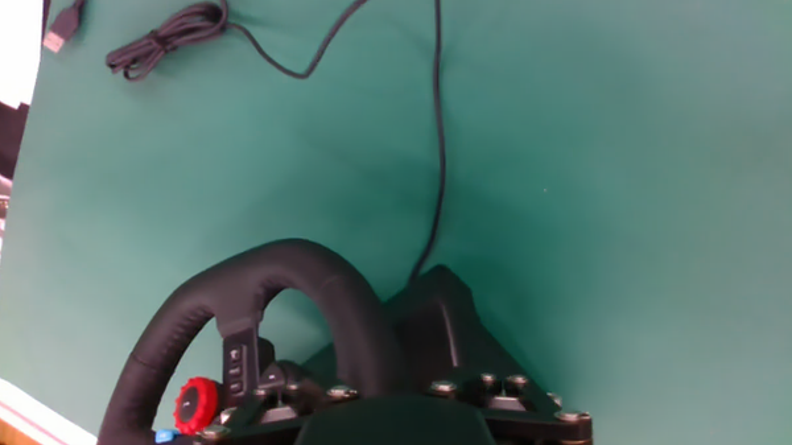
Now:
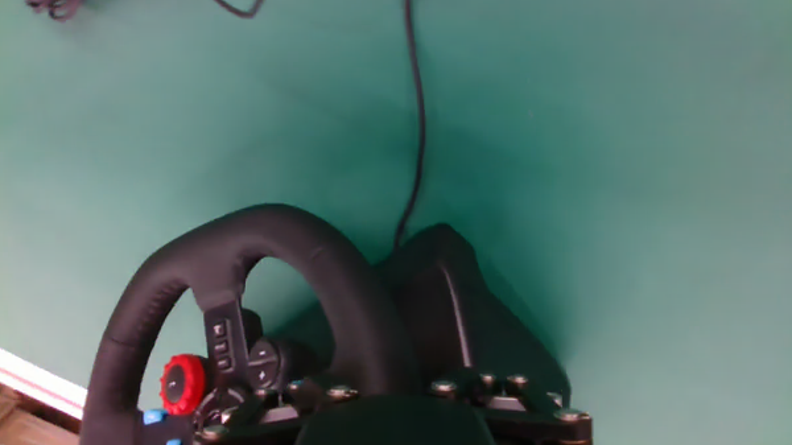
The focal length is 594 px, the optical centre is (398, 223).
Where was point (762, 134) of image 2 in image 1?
[726, 269]
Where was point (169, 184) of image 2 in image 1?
[188, 231]
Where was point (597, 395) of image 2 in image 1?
out of view
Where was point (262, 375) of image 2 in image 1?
hidden
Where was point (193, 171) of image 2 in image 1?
[216, 223]
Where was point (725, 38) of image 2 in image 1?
[703, 185]
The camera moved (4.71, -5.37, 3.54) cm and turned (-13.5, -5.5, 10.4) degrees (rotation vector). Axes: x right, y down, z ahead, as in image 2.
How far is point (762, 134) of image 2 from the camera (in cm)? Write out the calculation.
In image 1: (726, 269)
Lens distortion: small
With the camera's turn undone = (726, 269) rotated by (13.5, 5.5, -10.4) degrees = (803, 56)
Disparity in y = 56 - 134 = -78 px
Pixels from centre = 56 - 223 = -167 px
Depth = (focal length * move down - pixels from centre * move ahead) / disparity = (594 * (-5.37) - (-167) * 3.54) / (-78) = (-3189.78 - (-591.18)) / (-78) = -2598.6 / (-78) = 33.3 cm
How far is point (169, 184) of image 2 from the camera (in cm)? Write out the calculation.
In image 1: (188, 231)
Lens distortion: small
With the camera's turn undone = (188, 231) rotated by (13.5, 5.5, -10.4) degrees = (239, 124)
Disparity in x = 239 - 169 = 70 px
Pixels from centre = 239 - 398 = -159 px
Depth = (focal length * move right - pixels from centre * move ahead) / disparity = (594 * 4.71 - (-159) * 3.54) / 70 = (2797.74 - (-562.86)) / 70 = 3360.6 / 70 = 48.0 cm
